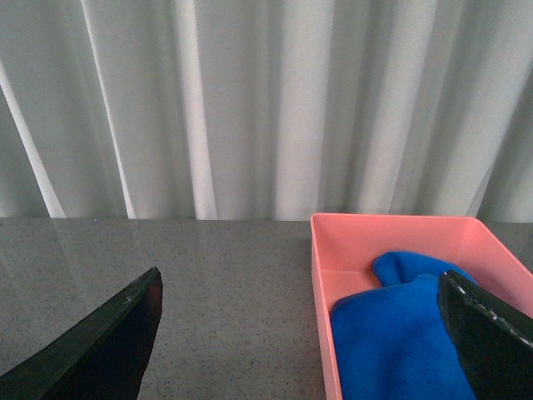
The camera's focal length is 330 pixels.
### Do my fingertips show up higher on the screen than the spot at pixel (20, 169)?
no

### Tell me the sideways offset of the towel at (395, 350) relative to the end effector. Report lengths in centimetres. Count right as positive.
13.1

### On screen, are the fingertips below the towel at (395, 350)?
no

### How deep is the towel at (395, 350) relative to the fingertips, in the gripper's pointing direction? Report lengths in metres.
0.155

